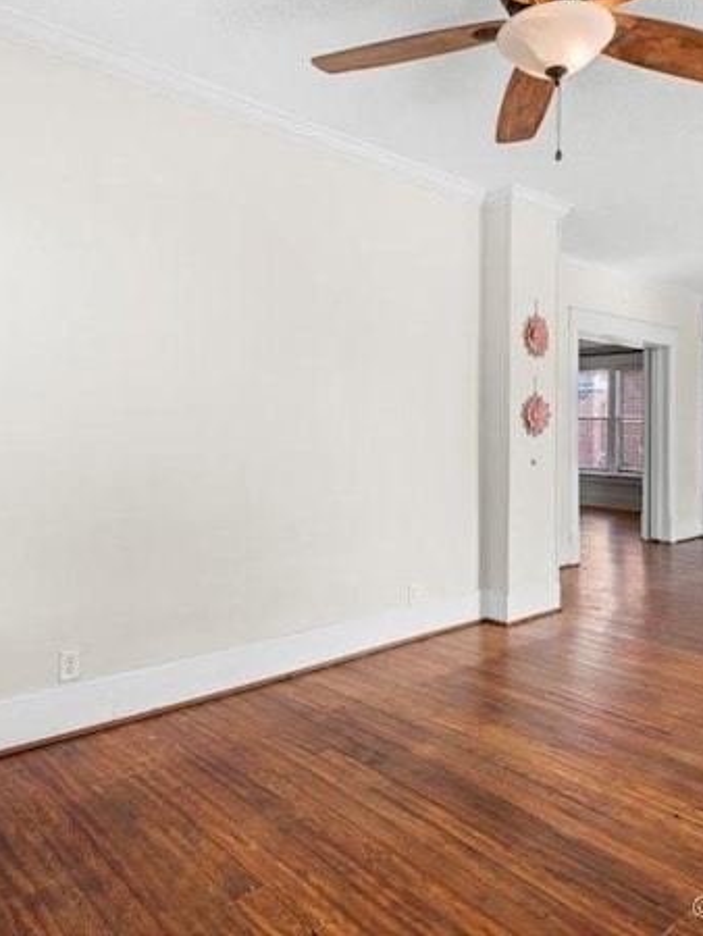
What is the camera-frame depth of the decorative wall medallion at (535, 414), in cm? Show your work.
Edges: (535, 391), (535, 437)
Actual size parallel to the image plane ≈ 30.9 cm
Apparent size = 437 - 391 = 46 px
Focal length ≈ 690 px
Distance = focal length × actual size / apparent size = 690 × 30.9 / 46 = 463.5 cm
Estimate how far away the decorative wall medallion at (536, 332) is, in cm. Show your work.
Edges: (536, 311), (536, 358)
Actual size parallel to the image plane ≈ 31.5 cm
Apparent size = 358 - 311 = 47 px
Distance = focal length × actual size / apparent size = 690 × 31.5 / 47 = 462.4 cm
